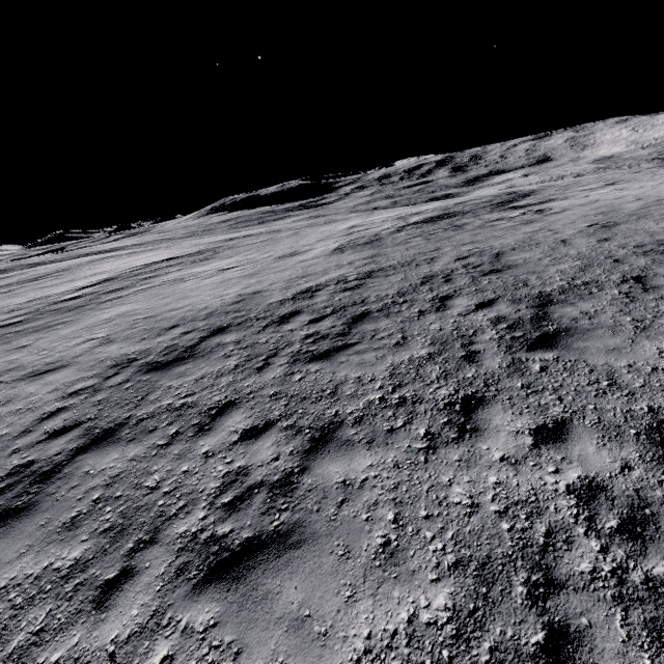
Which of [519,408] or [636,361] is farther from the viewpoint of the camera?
[636,361]

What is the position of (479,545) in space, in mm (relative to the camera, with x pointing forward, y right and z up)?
(3164, 1409, -2032)

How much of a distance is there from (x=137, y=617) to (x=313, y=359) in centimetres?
459

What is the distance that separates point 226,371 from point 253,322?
2.66m

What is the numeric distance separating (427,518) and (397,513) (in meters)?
0.32

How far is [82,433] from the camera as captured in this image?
6.18 metres

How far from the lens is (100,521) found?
4285mm

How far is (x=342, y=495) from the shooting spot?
155 inches

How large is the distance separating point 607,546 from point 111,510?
18.3ft

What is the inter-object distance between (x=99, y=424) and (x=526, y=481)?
23.3 ft

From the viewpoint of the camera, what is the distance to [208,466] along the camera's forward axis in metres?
4.79

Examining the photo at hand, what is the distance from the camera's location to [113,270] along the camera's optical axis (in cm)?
2877

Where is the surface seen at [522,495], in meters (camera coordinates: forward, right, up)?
(3.52, 2.02, -1.73)

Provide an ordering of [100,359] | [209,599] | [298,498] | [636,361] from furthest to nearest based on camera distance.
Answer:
[100,359], [636,361], [298,498], [209,599]

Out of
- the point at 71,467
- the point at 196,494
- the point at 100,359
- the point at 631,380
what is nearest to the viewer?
the point at 196,494

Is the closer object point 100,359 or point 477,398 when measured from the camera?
point 477,398

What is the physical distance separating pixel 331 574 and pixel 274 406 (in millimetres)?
2945

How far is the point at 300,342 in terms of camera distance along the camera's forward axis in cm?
778

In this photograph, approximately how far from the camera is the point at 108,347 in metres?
10.2

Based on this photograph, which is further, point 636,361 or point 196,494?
point 636,361

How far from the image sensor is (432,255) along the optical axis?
12.4 m

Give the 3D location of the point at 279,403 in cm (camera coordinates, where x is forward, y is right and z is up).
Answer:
(581, -92, -124)

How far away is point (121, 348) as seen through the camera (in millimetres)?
9836
